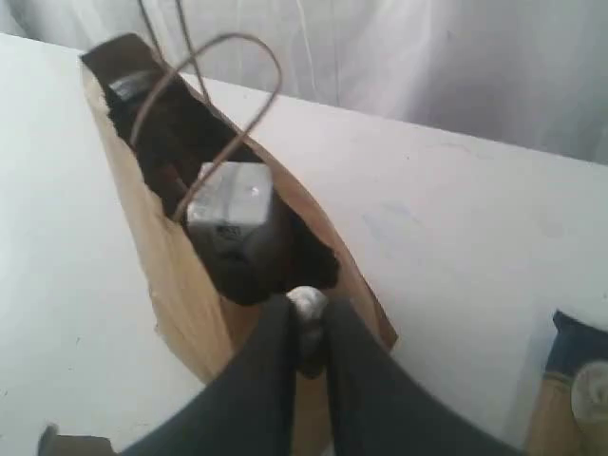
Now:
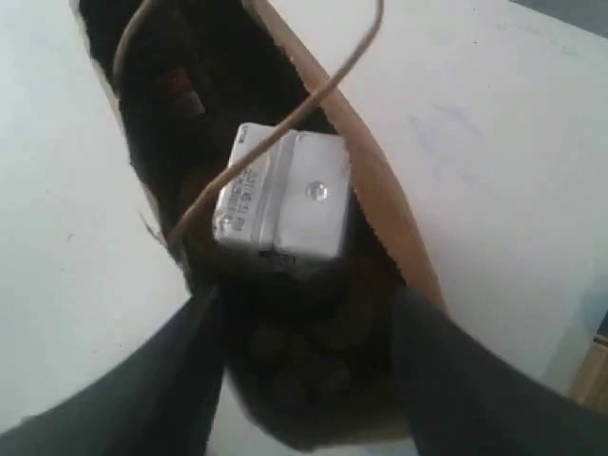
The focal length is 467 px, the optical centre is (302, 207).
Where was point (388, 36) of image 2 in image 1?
[334, 158]
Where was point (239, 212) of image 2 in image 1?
[203, 206]
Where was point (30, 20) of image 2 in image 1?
[48, 171]
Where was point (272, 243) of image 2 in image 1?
[224, 220]
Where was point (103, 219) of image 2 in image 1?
[101, 316]
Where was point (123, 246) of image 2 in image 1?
[117, 336]
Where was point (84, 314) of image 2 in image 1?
[80, 397]
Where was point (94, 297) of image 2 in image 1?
[90, 381]
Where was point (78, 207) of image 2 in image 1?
[80, 308]
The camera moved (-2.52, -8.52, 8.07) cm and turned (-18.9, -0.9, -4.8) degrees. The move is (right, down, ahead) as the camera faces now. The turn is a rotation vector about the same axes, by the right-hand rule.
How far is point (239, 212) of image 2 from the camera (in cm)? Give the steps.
Same point in image 1: (203, 206)
Lens distortion: small
With the camera's turn undone = (203, 206) rotated by (18.9, 0.9, 4.8) degrees = (212, 38)
Shift in y = 38 − 212 = -174 px
Pixels from centre = 38 − 207 = -169 px
Depth = (focal length × move down − pixels from centre × move ahead) / shift = (467 × (-8.52) − (-169) × 8.07) / (-174) = (-3978.84 − (-1363.83)) / (-174) = -2615.01 / (-174) = 15.0 cm
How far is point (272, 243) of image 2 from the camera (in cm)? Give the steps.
Same point in image 1: (224, 220)
Lens distortion: small
With the camera's turn undone = (224, 220) rotated by (18.9, 0.9, 4.8) degrees = (234, 55)
Shift in y = 55 − 243 = -188 px
Pixels from centre = 55 − 207 = -152 px
Depth = (focal length × move down − pixels from centre × move ahead) / shift = (467 × (-8.52) − (-152) × 8.07) / (-188) = (-3978.84 − (-1226.64)) / (-188) = -2752.2 / (-188) = 14.6 cm
